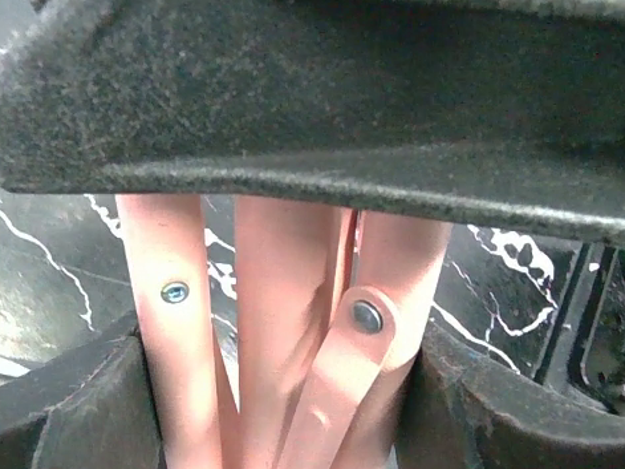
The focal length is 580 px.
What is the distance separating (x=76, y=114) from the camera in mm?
61

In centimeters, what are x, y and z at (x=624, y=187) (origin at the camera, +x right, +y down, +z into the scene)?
(3.4, -0.5, 6.5)

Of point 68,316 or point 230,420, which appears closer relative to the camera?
point 230,420

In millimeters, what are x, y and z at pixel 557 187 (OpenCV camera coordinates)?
(27, -5, 65)

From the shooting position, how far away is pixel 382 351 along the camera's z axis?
97 millimetres

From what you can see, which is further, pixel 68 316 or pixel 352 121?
pixel 68 316

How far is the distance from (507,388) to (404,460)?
41 mm

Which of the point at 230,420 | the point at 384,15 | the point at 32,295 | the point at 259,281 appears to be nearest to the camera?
the point at 384,15

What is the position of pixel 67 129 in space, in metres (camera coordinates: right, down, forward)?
(-0.027, -0.011, 0.061)

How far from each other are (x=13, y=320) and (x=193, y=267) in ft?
0.443

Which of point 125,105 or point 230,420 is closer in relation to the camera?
point 125,105

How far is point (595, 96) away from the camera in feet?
0.215

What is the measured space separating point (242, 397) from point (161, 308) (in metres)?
0.026

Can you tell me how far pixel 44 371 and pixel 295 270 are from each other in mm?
45

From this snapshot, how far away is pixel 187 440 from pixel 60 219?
0.135 m

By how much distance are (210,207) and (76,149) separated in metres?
0.184

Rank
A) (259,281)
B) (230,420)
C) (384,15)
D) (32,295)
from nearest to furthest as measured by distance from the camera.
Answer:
1. (384,15)
2. (259,281)
3. (230,420)
4. (32,295)

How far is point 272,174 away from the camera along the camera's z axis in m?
0.066

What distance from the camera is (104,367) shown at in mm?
94

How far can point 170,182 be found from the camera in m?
0.066

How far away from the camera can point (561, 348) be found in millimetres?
315

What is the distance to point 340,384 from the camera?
3.93 inches

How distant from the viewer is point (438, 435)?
9.4 cm
